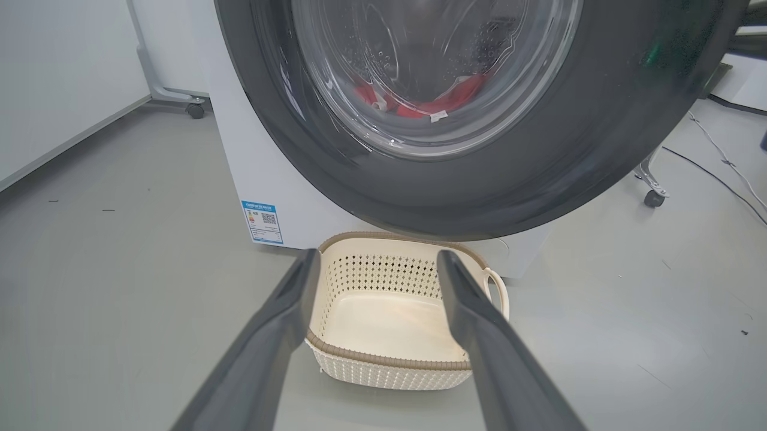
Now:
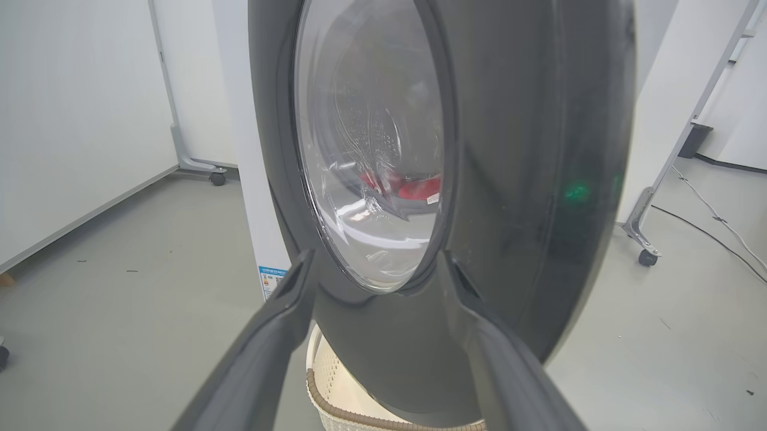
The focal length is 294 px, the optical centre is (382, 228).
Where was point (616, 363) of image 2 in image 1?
[615, 301]
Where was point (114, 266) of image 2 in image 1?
[87, 205]
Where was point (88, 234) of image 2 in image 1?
[57, 173]
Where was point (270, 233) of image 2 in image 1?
[250, 162]
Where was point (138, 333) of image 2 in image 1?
[118, 273]
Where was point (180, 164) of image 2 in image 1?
[152, 94]
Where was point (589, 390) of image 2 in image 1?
[587, 327]
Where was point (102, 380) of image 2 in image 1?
[83, 321]
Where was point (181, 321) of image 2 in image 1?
[164, 261]
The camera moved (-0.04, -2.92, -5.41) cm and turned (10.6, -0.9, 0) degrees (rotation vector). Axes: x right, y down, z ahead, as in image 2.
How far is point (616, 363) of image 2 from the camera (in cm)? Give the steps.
In image 1: (615, 301)
Lens distortion: too large to triangulate
Depth by eye ≈ 65.1 cm
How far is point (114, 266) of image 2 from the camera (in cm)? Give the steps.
In image 1: (87, 205)
Lens distortion: too large to triangulate
Depth by eye ≈ 76.4 cm
